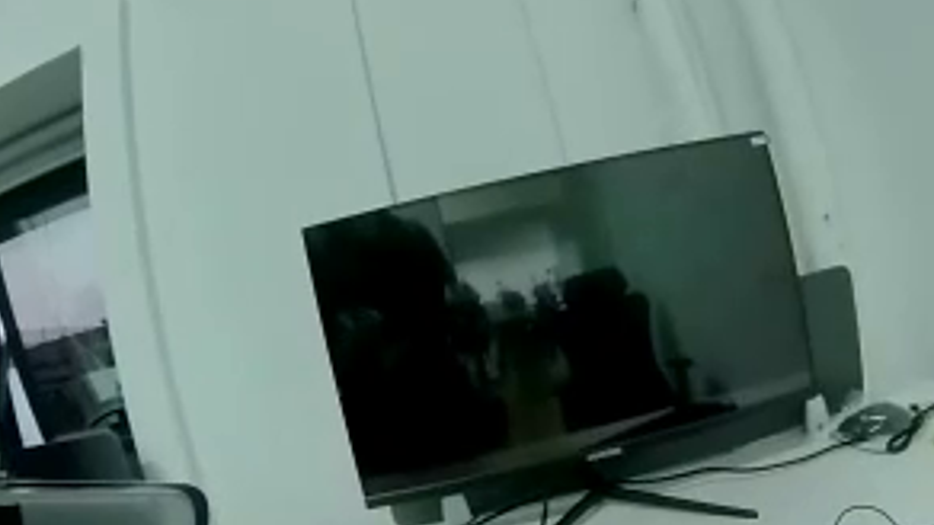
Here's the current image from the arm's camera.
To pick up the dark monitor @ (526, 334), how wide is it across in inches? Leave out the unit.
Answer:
14.9
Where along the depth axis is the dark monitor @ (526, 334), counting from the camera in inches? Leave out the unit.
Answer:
23.0
